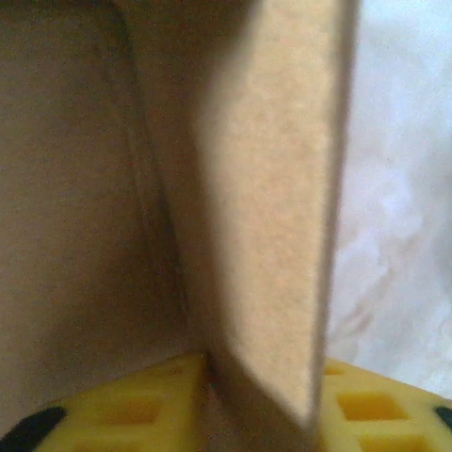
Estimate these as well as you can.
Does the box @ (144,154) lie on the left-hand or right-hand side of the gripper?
Left.
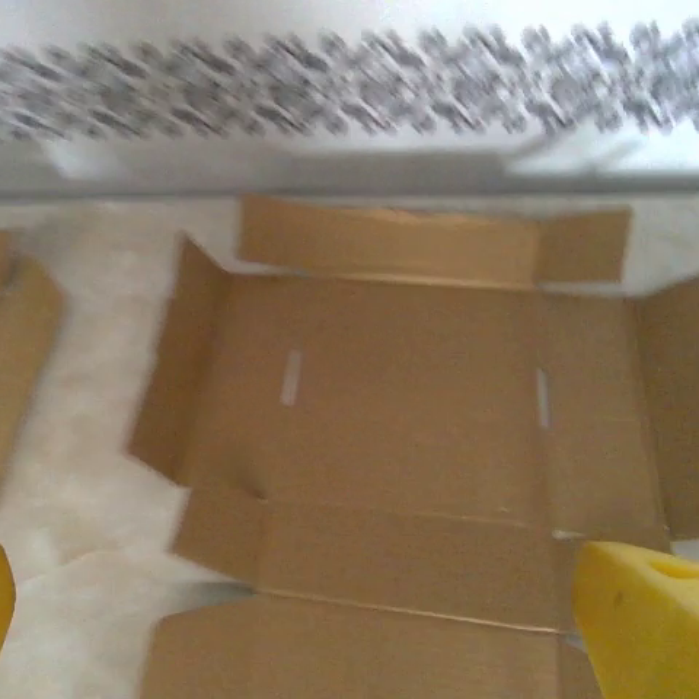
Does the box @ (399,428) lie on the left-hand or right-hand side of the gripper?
Right.
